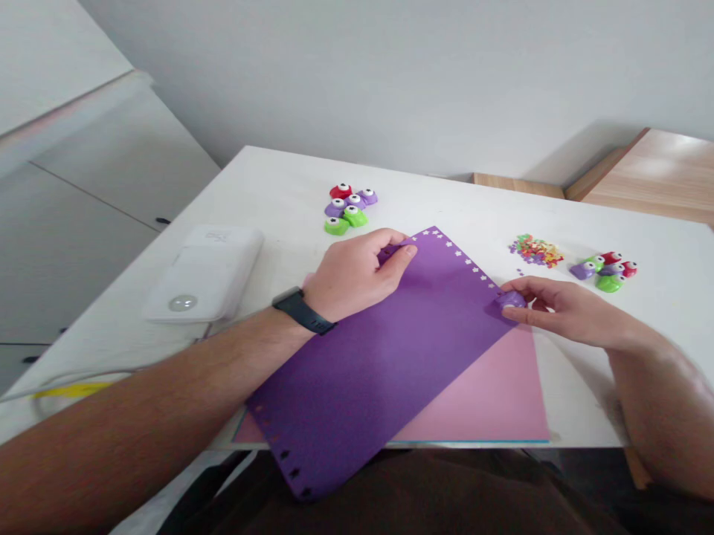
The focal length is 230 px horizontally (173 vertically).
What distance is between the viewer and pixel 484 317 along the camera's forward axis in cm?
26.6

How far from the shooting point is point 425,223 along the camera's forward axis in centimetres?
36.5

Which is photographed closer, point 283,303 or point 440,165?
point 283,303

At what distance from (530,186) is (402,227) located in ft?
2.66

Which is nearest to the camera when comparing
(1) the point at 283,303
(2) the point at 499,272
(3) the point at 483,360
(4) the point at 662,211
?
(1) the point at 283,303

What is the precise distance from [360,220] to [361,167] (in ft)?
0.57

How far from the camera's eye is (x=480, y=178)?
80.7cm

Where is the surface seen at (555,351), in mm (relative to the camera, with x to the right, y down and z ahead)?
(249, 146, 240)

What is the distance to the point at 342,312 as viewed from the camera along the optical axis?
22.2cm

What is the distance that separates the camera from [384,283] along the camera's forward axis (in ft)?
0.74

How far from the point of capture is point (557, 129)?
2.261 ft

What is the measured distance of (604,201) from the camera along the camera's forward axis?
60.6 cm

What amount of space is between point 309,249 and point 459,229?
0.23 m

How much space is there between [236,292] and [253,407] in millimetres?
148

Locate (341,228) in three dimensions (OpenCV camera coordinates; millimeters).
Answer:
(-19, -72, 343)

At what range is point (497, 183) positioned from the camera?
2.613ft

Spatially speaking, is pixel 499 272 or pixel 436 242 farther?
pixel 499 272

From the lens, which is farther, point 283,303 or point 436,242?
point 436,242

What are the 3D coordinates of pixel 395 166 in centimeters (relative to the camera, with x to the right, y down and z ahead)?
(14.6, -52.0, 89.4)

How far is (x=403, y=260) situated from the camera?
0.25 m

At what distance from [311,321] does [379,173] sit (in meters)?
0.37

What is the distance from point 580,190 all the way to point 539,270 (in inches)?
29.81

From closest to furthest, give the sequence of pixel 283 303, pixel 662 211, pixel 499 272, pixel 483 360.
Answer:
pixel 283 303
pixel 483 360
pixel 499 272
pixel 662 211
